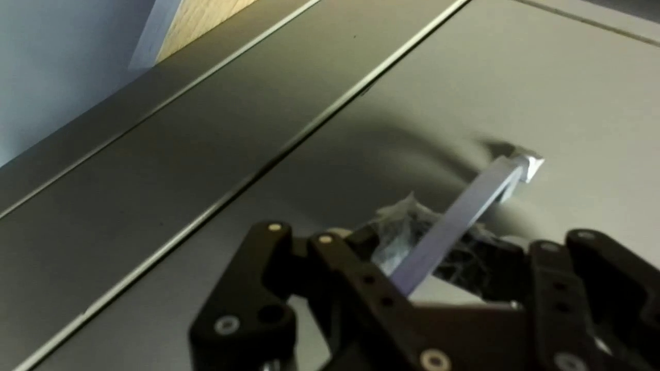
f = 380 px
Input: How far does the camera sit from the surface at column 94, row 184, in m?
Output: about 0.219 m
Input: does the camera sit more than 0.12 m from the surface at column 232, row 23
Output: yes
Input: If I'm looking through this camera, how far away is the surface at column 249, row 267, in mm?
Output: about 107 mm
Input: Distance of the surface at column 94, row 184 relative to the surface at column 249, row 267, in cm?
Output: about 16.2 cm
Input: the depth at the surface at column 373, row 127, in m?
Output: about 0.215 m
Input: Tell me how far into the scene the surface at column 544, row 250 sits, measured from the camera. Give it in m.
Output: about 0.115 m
